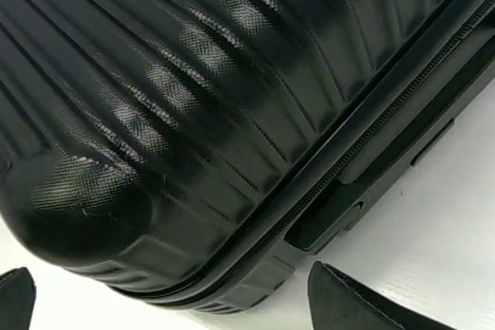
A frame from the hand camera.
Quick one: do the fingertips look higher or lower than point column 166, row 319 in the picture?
Higher

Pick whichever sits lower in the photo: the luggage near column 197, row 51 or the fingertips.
The fingertips

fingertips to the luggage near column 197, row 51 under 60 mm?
No

